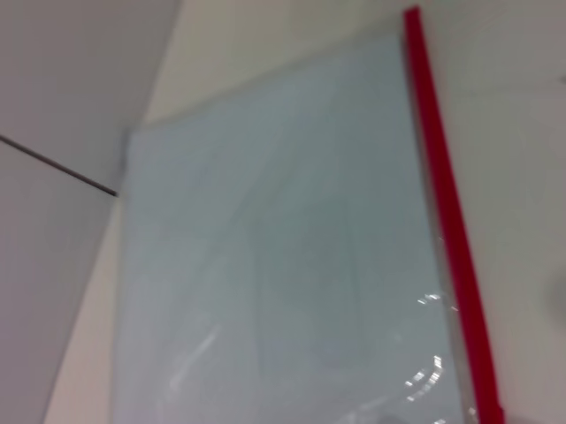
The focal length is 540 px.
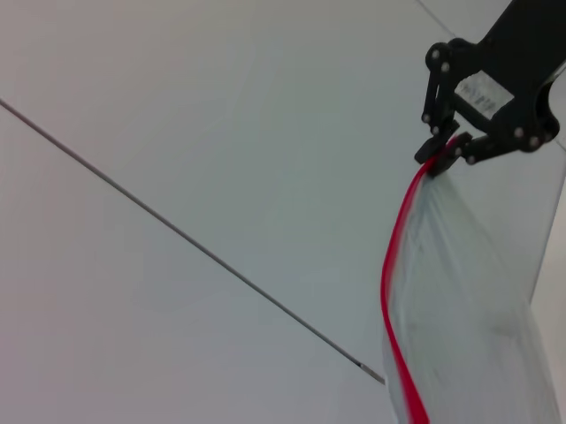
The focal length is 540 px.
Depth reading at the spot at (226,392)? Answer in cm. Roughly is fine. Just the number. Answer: 40
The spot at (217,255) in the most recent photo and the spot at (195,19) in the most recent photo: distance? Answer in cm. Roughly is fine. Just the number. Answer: 20
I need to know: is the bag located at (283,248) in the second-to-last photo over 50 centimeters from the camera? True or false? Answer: False
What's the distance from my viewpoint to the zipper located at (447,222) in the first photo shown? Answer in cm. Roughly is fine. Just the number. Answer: 29
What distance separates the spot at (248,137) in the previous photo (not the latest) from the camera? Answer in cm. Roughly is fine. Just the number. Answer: 38
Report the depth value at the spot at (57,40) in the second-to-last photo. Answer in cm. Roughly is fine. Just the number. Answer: 36
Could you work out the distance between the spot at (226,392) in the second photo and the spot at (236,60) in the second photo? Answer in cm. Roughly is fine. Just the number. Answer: 28
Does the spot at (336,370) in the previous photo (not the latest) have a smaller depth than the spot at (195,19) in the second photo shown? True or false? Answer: True
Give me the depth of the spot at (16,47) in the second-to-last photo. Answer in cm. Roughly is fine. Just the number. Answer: 34
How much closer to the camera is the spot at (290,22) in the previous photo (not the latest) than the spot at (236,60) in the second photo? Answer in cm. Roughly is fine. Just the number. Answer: 8
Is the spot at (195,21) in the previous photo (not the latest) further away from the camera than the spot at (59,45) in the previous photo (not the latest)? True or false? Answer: True
